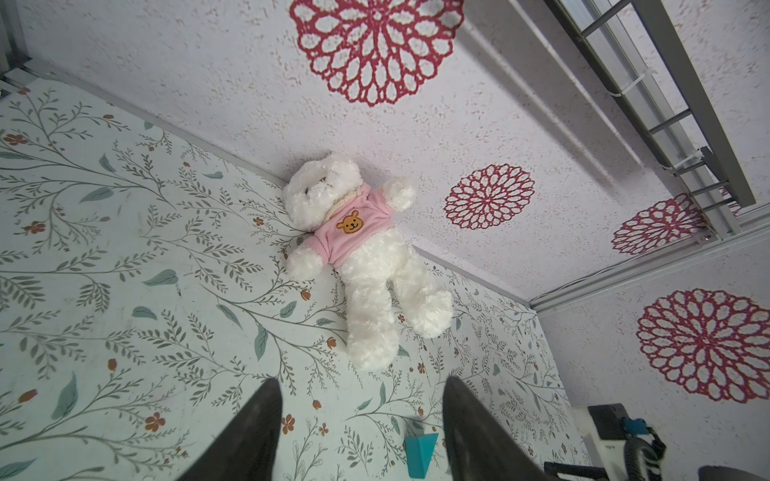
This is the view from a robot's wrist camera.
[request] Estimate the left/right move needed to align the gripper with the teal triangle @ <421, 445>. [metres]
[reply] 0.073 m right, approximately.
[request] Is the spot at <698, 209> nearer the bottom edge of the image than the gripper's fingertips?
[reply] No.
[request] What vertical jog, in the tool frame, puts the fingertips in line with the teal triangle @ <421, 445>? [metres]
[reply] It's 0.304 m down.
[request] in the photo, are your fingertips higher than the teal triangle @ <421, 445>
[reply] Yes.
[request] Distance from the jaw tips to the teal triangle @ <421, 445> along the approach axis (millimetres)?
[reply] 140 mm more.
